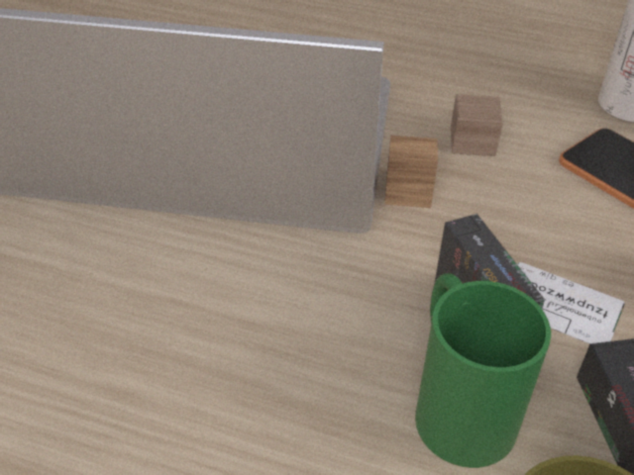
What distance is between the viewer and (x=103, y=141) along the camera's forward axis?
611mm

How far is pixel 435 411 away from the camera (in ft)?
1.631

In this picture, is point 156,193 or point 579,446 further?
point 156,193

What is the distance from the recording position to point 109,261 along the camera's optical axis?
0.644 meters

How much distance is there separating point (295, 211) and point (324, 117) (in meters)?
0.123

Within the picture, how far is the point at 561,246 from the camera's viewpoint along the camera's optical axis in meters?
0.664

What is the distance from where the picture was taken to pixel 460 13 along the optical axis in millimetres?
941

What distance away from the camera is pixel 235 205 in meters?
0.660

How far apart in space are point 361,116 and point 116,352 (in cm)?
24.2

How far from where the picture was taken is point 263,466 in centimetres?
51.5

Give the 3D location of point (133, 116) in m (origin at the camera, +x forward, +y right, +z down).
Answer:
(0.580, -0.132, -0.087)

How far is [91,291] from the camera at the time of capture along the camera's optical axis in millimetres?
621

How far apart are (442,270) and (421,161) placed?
0.110 meters

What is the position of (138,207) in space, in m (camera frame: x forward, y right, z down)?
(0.684, -0.152, -0.026)

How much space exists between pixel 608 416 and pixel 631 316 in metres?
0.114

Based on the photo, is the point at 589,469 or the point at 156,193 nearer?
the point at 589,469

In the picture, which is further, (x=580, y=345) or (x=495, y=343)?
(x=580, y=345)
